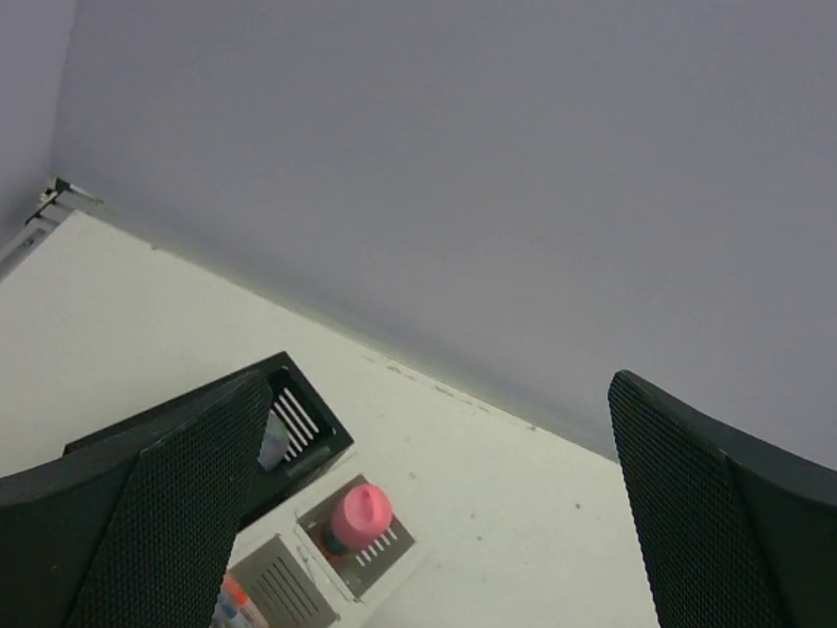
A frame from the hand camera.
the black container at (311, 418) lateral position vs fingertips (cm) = 12.6 left
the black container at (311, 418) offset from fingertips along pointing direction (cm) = 19.1
